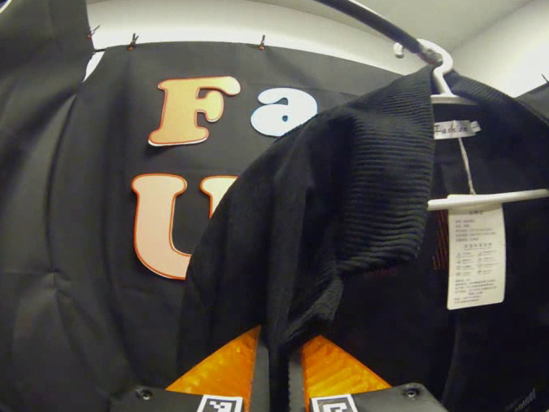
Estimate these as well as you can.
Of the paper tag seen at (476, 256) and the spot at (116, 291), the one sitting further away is the spot at (116, 291).
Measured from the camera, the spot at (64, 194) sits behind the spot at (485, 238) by 469 mm.
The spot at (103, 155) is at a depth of 697 mm.
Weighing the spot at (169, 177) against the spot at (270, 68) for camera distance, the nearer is the spot at (169, 177).
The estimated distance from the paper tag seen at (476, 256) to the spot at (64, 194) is 919 mm.
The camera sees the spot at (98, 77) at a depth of 747 mm.
